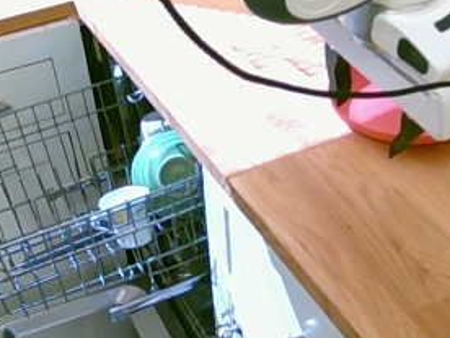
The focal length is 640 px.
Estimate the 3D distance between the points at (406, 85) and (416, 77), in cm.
1.6
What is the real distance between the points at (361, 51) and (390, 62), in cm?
3.9
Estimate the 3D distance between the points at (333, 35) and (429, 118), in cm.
12.8
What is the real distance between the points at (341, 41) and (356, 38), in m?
0.03
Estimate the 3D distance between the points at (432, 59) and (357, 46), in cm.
11.5
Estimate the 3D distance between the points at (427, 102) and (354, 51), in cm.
9.2
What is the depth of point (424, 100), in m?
0.54
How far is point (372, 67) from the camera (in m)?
0.59
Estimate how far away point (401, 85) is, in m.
0.56
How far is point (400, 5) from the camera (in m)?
0.48
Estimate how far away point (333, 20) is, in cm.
60.0
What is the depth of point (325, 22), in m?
0.61
